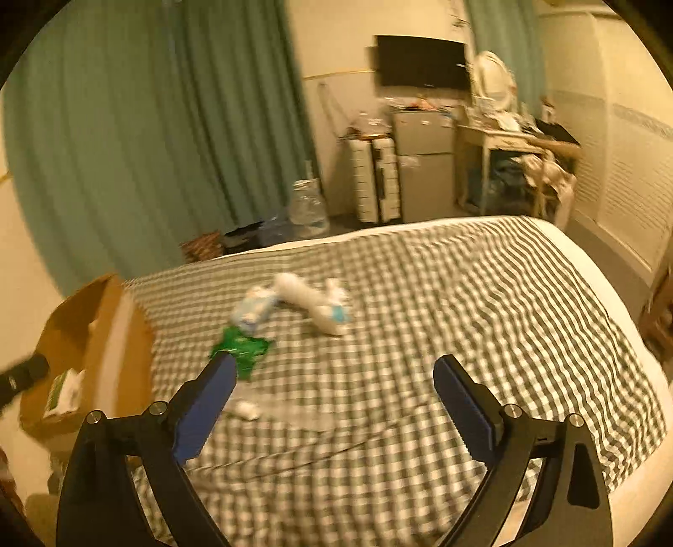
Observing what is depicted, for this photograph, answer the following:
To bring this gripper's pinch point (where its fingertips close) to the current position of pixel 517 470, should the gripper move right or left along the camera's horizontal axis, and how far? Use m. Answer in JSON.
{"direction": "right", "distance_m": 0.044}

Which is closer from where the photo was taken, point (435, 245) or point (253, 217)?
point (435, 245)

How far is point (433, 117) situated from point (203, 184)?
168.5 centimetres

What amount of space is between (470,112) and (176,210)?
82.15 inches

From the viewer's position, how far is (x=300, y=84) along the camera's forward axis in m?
1.40

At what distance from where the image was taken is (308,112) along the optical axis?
5.016 ft

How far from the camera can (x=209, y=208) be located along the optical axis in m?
1.78

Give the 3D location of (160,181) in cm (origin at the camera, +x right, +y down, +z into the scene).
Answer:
(-103.6, -59.2, 118.4)

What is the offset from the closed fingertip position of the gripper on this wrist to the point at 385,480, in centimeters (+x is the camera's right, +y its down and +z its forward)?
(4.4, 14.4, 5.4)

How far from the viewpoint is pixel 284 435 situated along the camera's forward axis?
233 mm

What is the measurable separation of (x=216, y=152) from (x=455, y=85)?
1861 mm

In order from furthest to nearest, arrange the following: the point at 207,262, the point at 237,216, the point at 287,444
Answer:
1. the point at 237,216
2. the point at 207,262
3. the point at 287,444

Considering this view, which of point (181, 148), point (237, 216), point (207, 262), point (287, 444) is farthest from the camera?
point (237, 216)

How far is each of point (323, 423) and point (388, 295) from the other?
0.639ft

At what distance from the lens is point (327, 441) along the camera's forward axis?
222 mm

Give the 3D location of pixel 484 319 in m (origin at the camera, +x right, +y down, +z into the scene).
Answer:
(0.192, 0.048, 0.294)

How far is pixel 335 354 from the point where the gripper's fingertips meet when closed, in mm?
180

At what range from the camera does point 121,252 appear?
83.3 cm

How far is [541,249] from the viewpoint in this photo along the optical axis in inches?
14.26

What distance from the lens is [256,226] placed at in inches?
80.30

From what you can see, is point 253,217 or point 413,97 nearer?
point 413,97

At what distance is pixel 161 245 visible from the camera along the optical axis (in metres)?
1.15

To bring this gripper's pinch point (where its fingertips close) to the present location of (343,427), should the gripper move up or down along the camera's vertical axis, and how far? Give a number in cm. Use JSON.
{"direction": "down", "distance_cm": 10.9}

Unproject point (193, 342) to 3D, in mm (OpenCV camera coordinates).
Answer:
(-223, 94, 352)

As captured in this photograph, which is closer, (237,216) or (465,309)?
(465,309)

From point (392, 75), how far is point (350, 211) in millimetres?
1117

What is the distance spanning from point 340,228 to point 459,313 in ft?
5.06
